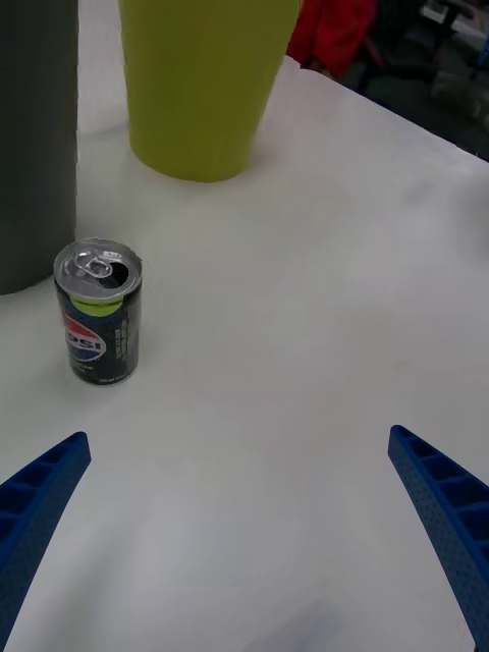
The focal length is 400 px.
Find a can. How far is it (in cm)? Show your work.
Location: (99, 295)
Opposite edges: (62, 311), (140, 311)
Size in the image = 140 − 62 = 78 px
Actual size ≈ 4.8 cm
Depth = focal length × actual size ÷ size in the image = 400 × 4.8 ÷ 78 = 24.6 cm
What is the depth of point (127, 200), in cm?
45.4
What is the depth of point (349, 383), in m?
0.369
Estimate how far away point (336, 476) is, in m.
0.312
